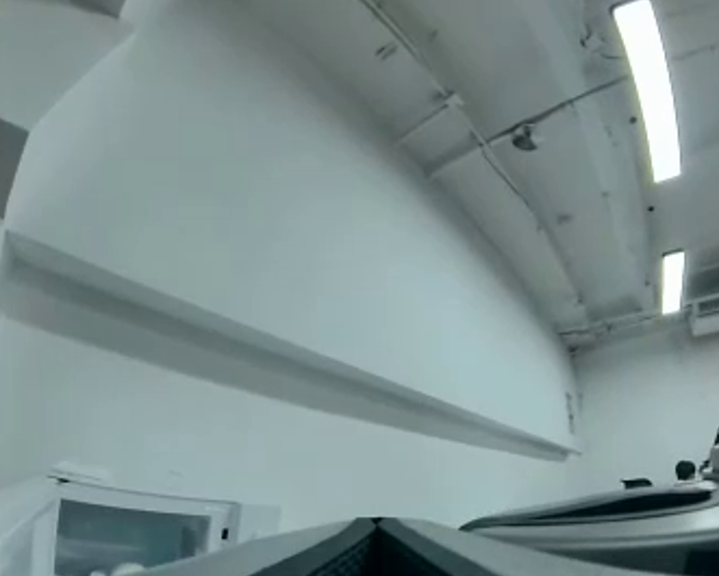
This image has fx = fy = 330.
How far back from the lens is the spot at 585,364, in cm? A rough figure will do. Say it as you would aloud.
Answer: Four hundred twelve centimetres
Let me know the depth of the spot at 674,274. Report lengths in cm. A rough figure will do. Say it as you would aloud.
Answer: Two hundred thirty-three centimetres
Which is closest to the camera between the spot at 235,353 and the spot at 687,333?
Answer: The spot at 235,353
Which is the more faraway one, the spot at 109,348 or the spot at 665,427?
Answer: The spot at 665,427
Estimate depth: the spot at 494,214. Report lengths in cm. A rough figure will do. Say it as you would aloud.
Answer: Two hundred sixty-one centimetres
